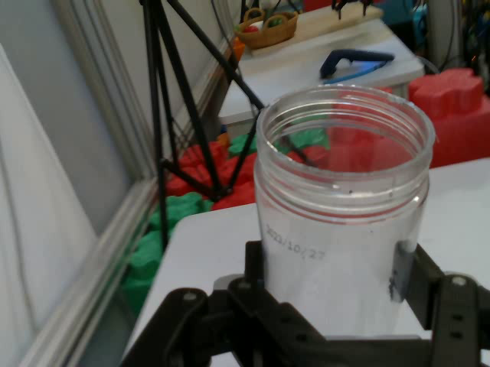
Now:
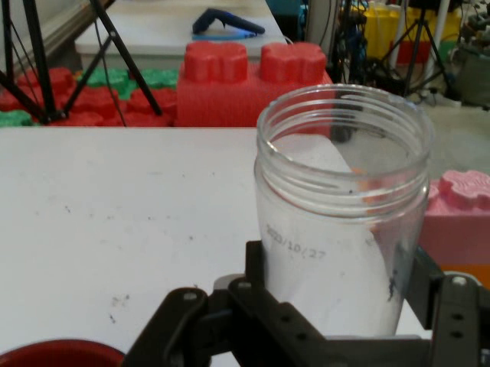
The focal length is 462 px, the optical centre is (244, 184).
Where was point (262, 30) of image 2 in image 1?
[392, 58]
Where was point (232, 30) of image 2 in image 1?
[359, 65]
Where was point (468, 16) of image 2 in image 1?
out of view
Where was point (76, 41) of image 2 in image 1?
[220, 114]
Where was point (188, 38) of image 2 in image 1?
[319, 85]
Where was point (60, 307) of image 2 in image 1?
out of view
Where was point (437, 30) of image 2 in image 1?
out of view
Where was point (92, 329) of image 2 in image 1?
out of view
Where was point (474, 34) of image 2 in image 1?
out of view
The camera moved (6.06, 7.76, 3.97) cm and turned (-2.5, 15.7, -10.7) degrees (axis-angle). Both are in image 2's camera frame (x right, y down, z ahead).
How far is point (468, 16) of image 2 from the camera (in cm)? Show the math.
Same point in image 1: out of view, so can't triangulate
Depth by eye ~ 343.5 cm
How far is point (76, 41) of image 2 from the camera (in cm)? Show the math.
Same point in image 1: (220, 114)
Lens distortion: small
Without the rotation = (220, 114) rotated by (2.5, -15.7, 10.7) degrees = (105, 73)
Disparity in y = 73 - 41 = 32 px
Pixels from centre = 73 - 184 = -111 px
Depth = (focal length * move down - pixels from centre * move ahead) / disparity = (462 * 7.76 - (-111) * 3.97) / 32 = (3585.12 - (-440.67)) / 32 = 4025.79 / 32 = 125.8 cm
